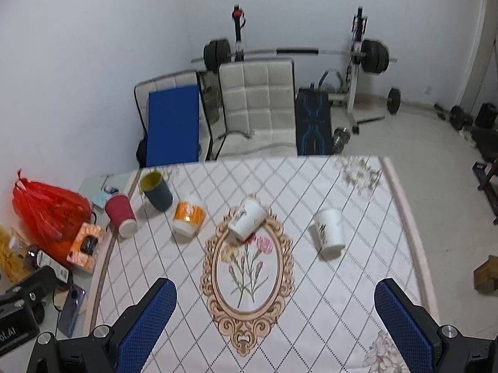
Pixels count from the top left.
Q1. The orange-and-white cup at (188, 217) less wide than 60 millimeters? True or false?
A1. False

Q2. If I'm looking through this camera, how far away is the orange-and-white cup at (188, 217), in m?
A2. 0.53 meters

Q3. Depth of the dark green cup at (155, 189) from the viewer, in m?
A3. 0.56 meters

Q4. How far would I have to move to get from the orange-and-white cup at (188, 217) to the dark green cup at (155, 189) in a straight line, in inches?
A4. 5 inches

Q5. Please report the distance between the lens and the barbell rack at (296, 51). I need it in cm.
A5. 155 centimeters

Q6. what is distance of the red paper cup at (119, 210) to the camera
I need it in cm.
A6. 55 centimeters

